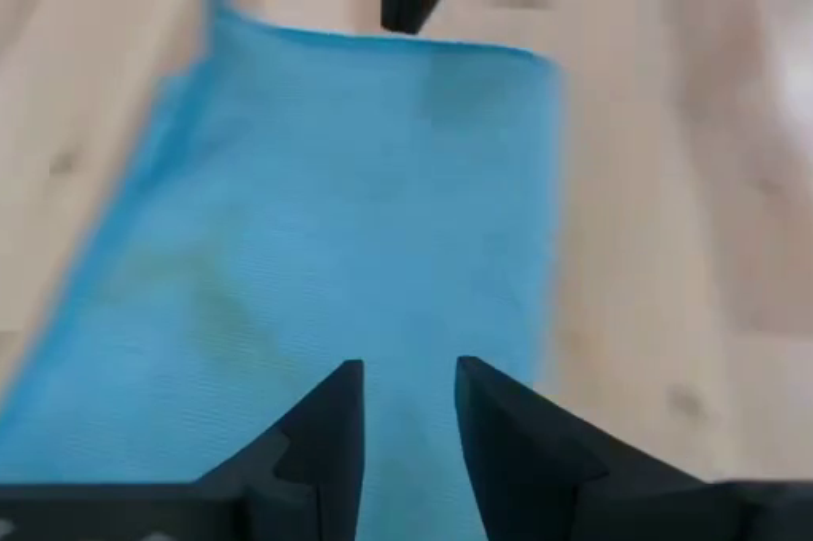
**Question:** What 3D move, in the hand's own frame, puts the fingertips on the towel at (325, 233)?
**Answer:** 22 millimeters to the left, 13 millimeters up, 81 millimeters forward

